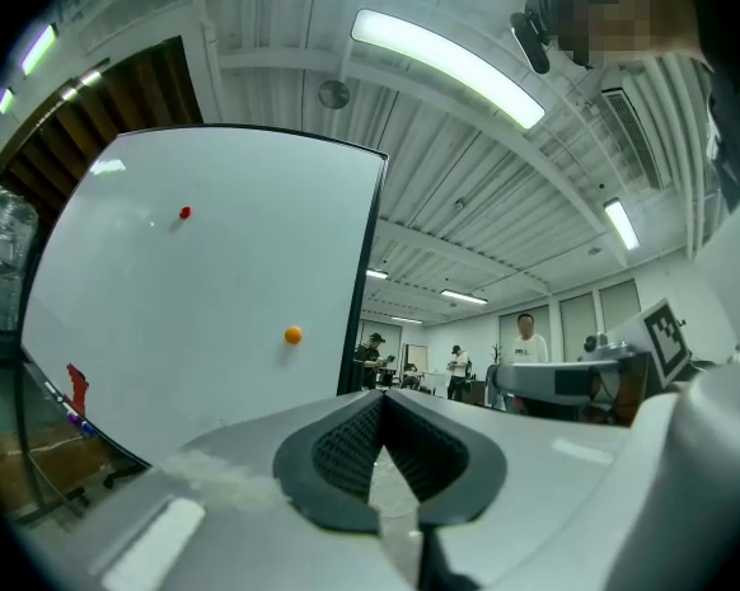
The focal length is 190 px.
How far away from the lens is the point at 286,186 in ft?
1.261

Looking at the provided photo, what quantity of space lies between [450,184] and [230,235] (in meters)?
2.005

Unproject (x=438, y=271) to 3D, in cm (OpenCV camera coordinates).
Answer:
(117.3, -41.4, 317.6)

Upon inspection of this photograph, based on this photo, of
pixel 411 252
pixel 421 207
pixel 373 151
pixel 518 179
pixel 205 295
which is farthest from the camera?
pixel 411 252

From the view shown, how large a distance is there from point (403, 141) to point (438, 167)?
0.405 m

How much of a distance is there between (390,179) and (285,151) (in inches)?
64.26

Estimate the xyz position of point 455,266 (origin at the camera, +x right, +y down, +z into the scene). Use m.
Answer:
(1.404, -0.474, 2.952)

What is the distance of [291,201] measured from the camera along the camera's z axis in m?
0.379

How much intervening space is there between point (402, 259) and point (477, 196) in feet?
5.033

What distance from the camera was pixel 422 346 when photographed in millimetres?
3861

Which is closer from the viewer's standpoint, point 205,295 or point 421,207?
point 205,295

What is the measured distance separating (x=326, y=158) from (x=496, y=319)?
442.9 cm

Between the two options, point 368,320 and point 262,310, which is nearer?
point 262,310

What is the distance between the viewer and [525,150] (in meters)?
0.967

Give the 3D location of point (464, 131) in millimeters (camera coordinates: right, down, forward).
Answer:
(751, -1304, 1135)

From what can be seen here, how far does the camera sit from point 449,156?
1.393m

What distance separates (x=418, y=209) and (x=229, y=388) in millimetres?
2307

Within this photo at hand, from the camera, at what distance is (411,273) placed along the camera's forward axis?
3419 millimetres

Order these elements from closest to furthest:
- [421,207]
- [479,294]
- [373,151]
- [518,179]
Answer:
1. [373,151]
2. [518,179]
3. [421,207]
4. [479,294]

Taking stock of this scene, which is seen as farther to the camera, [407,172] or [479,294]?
[479,294]

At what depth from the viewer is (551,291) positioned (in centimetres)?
289.9

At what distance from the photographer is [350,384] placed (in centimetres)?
32.3

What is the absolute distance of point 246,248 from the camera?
330 mm
